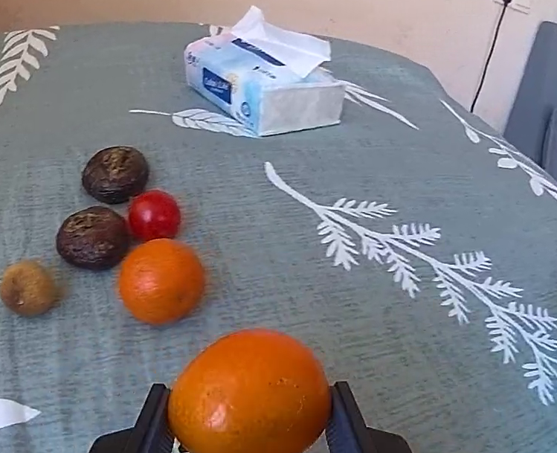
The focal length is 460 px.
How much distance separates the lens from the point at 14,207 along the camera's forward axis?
0.246m

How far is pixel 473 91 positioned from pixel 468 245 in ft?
4.387

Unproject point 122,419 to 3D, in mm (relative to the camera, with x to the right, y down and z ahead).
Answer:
(-61, 75, 161)

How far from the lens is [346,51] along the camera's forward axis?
560 millimetres

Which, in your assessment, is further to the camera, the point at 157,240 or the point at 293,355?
the point at 157,240

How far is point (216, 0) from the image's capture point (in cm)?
104.1

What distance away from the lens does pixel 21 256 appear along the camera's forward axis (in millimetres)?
219

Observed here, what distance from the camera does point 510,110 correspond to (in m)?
1.510

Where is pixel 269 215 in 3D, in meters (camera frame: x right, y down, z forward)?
(-0.005, -0.007, 0.284)

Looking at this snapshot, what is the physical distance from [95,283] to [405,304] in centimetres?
16.6

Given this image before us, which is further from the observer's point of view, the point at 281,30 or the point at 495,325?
the point at 281,30

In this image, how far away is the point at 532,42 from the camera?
1361 mm

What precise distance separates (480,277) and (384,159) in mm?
135

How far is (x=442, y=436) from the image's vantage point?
180 mm

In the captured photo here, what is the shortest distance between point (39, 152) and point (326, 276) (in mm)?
216

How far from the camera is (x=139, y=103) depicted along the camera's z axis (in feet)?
1.242

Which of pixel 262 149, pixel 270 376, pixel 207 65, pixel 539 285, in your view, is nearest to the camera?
pixel 270 376

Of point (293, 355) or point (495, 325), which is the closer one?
point (293, 355)

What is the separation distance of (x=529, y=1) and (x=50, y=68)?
1511 millimetres

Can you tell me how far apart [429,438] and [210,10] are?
110.5 cm

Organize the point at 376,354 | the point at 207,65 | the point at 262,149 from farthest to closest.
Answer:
the point at 207,65 > the point at 262,149 > the point at 376,354

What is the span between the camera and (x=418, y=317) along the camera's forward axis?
0.778 feet

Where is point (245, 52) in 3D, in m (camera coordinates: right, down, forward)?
(-0.028, -0.154, 0.384)
